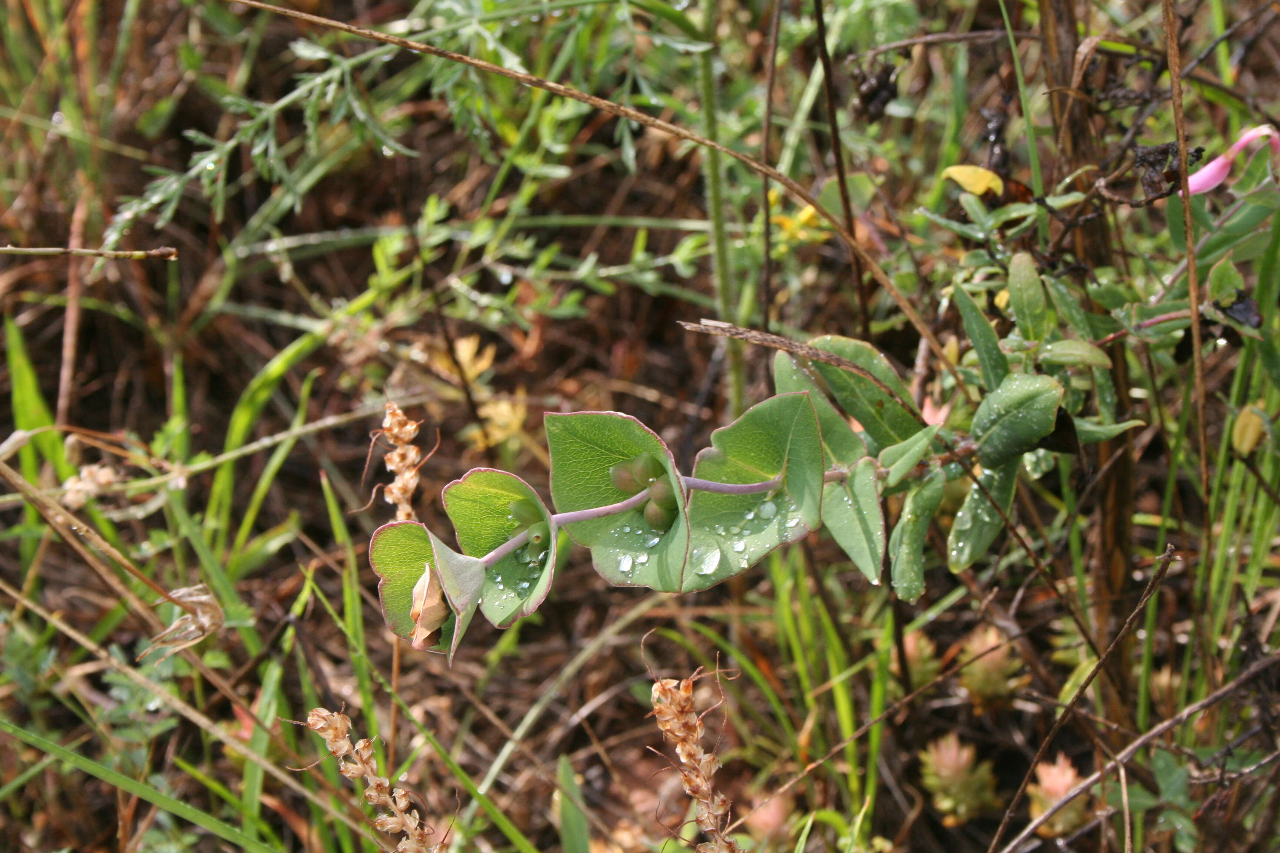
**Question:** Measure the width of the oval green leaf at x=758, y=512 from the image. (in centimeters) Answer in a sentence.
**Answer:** Width-wise, the oval green leaf at x=758, y=512 comes in at 4.2 centimeters.

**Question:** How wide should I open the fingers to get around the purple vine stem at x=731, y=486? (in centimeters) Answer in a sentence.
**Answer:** The breadth of the purple vine stem at x=731, y=486 is about 0.3 centimeters.

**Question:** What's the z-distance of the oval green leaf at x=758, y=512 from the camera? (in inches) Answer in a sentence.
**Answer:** The oval green leaf at x=758, y=512 is at a depth of 14.5 inches.

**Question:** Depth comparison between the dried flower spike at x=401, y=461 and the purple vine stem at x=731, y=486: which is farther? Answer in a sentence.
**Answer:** Of the pair the dried flower spike at x=401, y=461 and the purple vine stem at x=731, y=486, the one farther out is the dried flower spike.

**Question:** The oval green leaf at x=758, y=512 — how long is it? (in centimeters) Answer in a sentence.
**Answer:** At its longest, the oval green leaf at x=758, y=512 measures roughly 6.9 centimeters.

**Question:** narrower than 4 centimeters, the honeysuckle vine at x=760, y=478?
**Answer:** no

